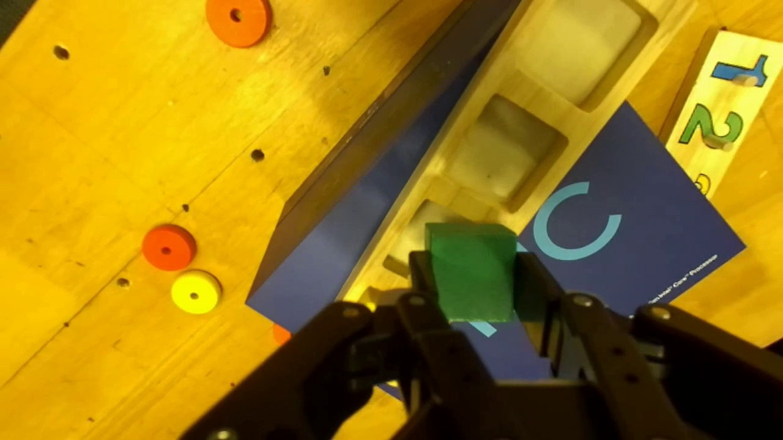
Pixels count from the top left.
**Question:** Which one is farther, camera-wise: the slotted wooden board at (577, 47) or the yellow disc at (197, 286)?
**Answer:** the yellow disc

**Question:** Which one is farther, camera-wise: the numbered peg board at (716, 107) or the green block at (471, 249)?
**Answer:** the numbered peg board

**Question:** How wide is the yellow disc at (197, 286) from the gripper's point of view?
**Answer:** 3.6 centimetres

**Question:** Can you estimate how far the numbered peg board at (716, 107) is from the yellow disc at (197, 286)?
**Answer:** 40.1 centimetres

